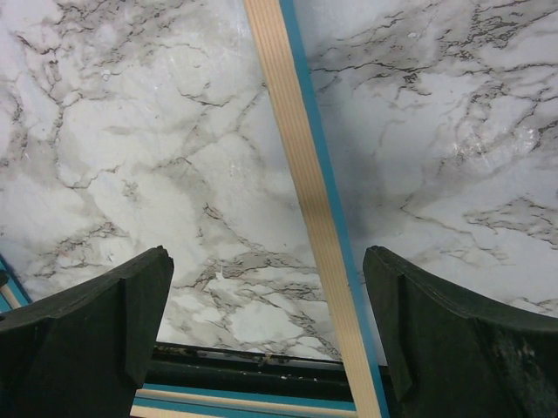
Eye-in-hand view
The distance from the camera to the spot at pixel 350,381 is 214 millimeters.
Looking through the camera, the spot at pixel 398,219 is about 188 millimeters away.
In this photo, of the spot at pixel 83,161 and the spot at pixel 451,36, the one closer to the camera is the spot at pixel 451,36.
Of the spot at pixel 402,212 and the spot at pixel 441,292, the more distant from the viewpoint is the spot at pixel 402,212.
The distance from the camera to the spot at pixel 180,25 is 176 millimeters.
distance from the spot at pixel 441,292 to the spot at pixel 398,219 is roughly 101 millimeters
Taking depth into account, the spot at pixel 83,161 and the spot at pixel 451,36 are 231 millimeters apart.
The estimated distance from the spot at pixel 402,212 to the spot at pixel 350,381 is 113 millimeters.
